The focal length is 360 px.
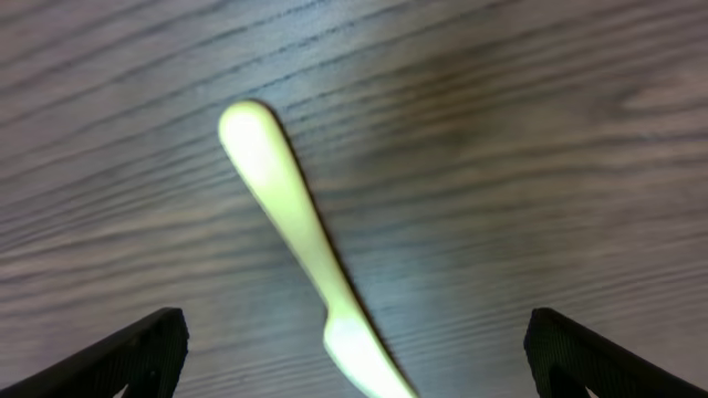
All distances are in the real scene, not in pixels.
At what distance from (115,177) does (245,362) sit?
0.349 feet

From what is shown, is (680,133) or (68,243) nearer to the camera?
(680,133)

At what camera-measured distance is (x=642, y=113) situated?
134mm

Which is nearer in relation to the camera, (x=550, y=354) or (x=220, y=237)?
(x=550, y=354)

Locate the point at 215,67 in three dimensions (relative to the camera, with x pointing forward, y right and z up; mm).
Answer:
(131, -50, 47)

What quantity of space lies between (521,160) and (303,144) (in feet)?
0.283

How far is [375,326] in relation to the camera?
0.171 metres

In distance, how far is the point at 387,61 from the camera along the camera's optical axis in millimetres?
129

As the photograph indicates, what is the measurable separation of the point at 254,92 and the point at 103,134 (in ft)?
0.209

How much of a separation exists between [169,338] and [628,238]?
0.177 m

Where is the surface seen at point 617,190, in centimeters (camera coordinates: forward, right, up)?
(14.5, 10.9, 0.3)

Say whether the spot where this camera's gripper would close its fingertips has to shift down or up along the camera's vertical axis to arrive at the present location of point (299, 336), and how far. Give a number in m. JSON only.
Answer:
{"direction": "down", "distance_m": 0.033}

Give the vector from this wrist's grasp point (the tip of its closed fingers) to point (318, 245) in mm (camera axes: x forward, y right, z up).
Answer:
(58, -14, 14)

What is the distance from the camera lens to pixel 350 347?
0.170 metres

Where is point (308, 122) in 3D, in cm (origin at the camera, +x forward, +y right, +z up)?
(13.7, -1.6, 2.9)

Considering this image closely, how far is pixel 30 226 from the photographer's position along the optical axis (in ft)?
0.509

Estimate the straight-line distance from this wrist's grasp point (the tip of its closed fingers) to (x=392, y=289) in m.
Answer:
0.071

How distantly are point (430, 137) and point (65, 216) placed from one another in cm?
15.8

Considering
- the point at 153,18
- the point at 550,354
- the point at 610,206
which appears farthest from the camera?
the point at 610,206

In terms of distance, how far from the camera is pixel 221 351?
0.178 metres

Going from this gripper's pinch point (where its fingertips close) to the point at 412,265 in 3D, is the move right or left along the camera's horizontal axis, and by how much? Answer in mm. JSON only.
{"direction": "right", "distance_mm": 27}

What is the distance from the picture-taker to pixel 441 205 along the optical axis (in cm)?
14.8

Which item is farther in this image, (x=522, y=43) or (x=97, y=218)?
(x=97, y=218)

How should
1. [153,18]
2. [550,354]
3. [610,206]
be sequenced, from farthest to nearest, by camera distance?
[610,206] → [153,18] → [550,354]

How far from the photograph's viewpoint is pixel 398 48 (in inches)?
5.02

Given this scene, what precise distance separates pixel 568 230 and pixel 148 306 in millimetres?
193

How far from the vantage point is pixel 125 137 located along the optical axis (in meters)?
0.141
